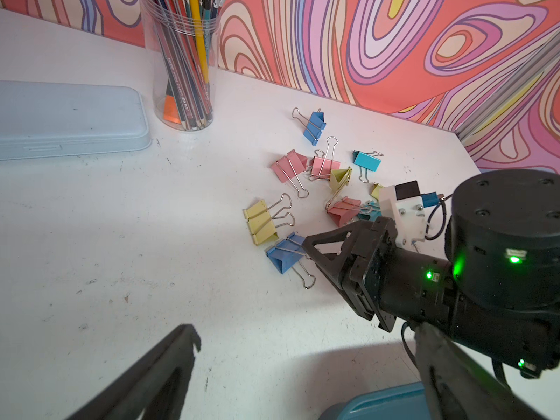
### Where along the depth axis is the surface at (453, 231), counting from the camera?
a: 7.1 cm
b: 29.6 cm
c: 3.4 cm
d: 14.4 cm
d

### What's the distance to the surface at (48, 246) from the camera position?
a: 25.4 cm
b: 45.4 cm
a

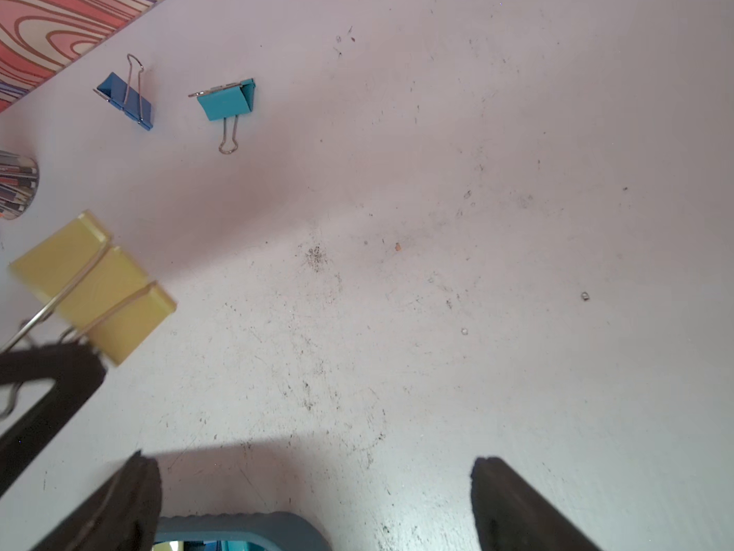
### Where along the depth axis is the surface at (26, 114), counting from the camera?
a: 26.6 cm
b: 43.1 cm
b

### What's the distance to the surface at (550, 324) from the camera position?
a: 25.5 cm
b: 2.7 cm
c: 5.8 cm
d: 12.1 cm
a

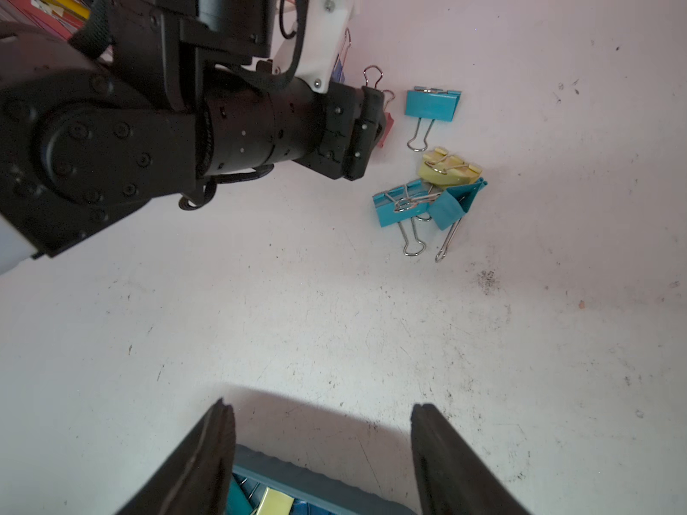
### Where along the depth axis is the surface at (266, 163), counting from the camera?
a: 13.3 cm
b: 8.2 cm
c: 5.0 cm
d: 21.5 cm
d

### What's the distance to the surface at (475, 318) from the camera position?
a: 13.7 cm
b: 26.4 cm
c: 7.1 cm
b

